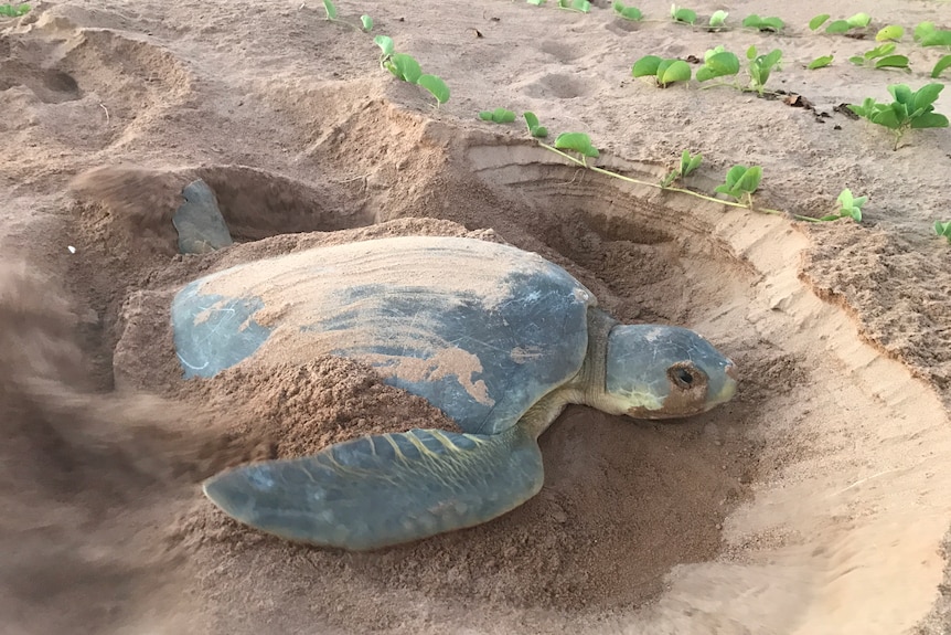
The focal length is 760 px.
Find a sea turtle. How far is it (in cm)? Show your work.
Position in the image: (440, 356)
Edge pixels: (184, 373), (732, 364)
Size in pixels = √((732 − 184)² + (373 − 364)²) = 548 px
Physical size ≈ 110.0 cm
Distance from the camera = focal length × physical size ÷ size in pixels = 760 × 110.0 ÷ 548 = 152.6 cm
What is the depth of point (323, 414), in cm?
140.0
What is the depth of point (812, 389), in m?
1.620
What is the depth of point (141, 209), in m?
1.869
